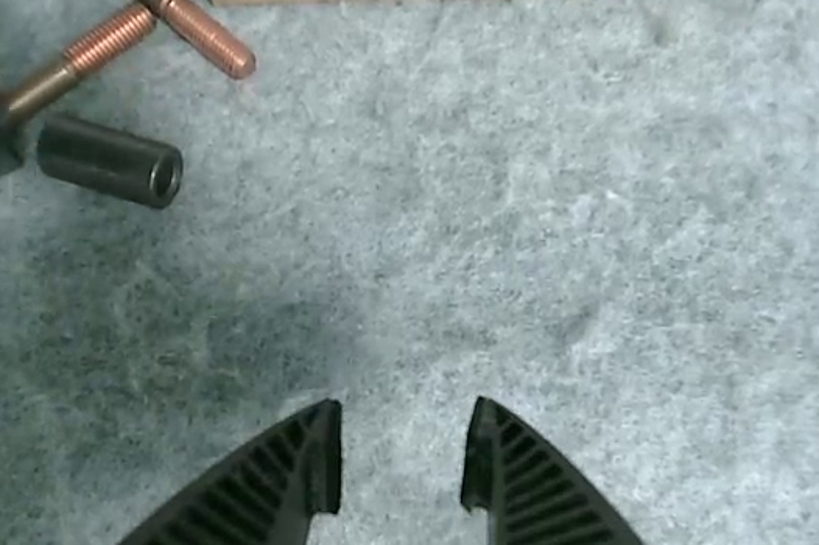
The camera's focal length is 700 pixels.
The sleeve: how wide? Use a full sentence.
Side to side, the width of the sleeve is about 1.8 centimetres.

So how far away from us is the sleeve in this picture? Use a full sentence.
From the viewpoint of this photo, the sleeve is 18.9 centimetres away.

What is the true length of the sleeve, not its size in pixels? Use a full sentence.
At its longest, the sleeve measures roughly 3.9 centimetres.

